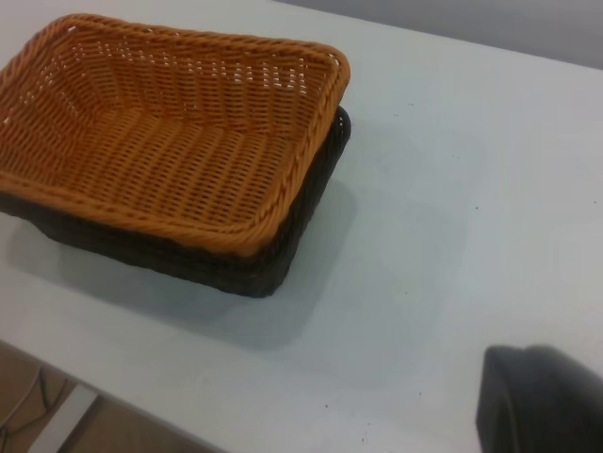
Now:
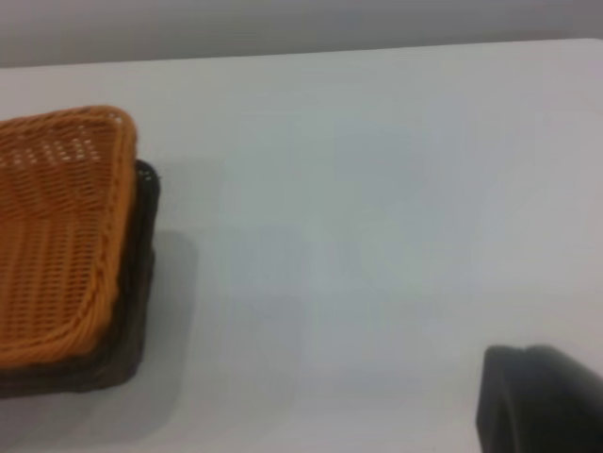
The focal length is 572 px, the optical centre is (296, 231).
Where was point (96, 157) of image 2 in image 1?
[303, 91]
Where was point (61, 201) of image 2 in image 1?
[260, 122]
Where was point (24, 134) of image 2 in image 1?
[250, 51]
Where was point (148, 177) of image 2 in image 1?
[341, 123]
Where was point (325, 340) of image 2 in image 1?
[455, 330]
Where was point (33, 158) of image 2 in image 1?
[250, 75]
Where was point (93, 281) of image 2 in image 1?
[275, 196]
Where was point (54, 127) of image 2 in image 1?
[278, 53]
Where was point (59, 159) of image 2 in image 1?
[272, 84]
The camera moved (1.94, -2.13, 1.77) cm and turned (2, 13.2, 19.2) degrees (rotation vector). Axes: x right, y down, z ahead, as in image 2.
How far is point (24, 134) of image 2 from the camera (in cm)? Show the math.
In image 1: (250, 51)
Lens distortion: small
Without the rotation = (250, 51) rotated by (-2, -13.2, -19.2) degrees = (58, 112)
Parallax in x = 58 - 24 = 34 px
Pixels from centre = 58 - 296 = -238 px
Depth = (focal length · move right - pixels from centre · move ahead) / parallax = (572 · 1.94 - (-238) · 1.77) / 34 = (1109.68 - (-421.26)) / 34 = 1530.94 / 34 = 45.0 cm
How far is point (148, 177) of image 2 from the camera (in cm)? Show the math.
In image 1: (341, 123)
Lens distortion: small
Without the rotation = (341, 123) rotated by (-2, -13.2, -19.2) degrees = (176, 155)
Parallax in x = 176 - 148 = 28 px
Pixels from centre = 176 - 296 = -120 px
Depth = (focal length · move right - pixels from centre · move ahead) / parallax = (572 · 1.94 - (-120) · 1.77) / 28 = (1109.68 - (-212.4)) / 28 = 1322.08 / 28 = 47.2 cm
